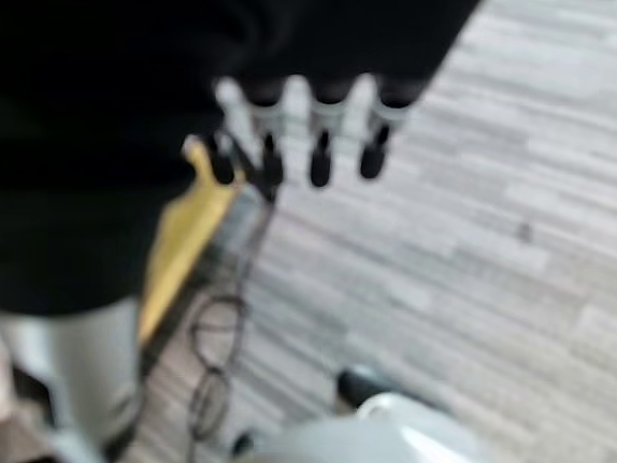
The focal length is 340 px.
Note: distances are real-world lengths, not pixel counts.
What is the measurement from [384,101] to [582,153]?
2.416ft

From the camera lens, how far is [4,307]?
3.03 inches

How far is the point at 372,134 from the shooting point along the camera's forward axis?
0.135 meters

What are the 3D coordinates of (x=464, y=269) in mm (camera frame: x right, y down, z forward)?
(287, 69, 619)

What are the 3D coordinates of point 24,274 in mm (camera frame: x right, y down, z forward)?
(-59, 9, 70)

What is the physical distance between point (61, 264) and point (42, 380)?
48 mm

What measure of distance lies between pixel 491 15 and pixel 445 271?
63.5 cm

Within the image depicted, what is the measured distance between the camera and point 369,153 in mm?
145

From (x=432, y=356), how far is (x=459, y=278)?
147 millimetres

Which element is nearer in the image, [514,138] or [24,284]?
[24,284]

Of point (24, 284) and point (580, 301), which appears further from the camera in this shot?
point (580, 301)

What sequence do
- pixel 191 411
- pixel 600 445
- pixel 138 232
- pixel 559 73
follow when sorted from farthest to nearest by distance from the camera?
pixel 559 73 > pixel 191 411 > pixel 600 445 > pixel 138 232

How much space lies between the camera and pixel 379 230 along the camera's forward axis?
0.680m

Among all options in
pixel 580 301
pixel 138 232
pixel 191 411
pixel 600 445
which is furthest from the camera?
pixel 191 411

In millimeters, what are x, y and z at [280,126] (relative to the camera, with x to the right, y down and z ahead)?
(-12, -44, 144)

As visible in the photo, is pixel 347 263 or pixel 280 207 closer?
pixel 347 263

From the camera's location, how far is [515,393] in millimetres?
539

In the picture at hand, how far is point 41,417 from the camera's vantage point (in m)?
0.105

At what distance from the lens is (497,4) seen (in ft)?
2.672

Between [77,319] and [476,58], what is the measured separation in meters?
0.911

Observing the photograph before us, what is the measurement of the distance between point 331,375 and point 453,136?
53.8cm

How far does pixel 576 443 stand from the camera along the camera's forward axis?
0.500 metres

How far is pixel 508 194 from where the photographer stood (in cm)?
64.7
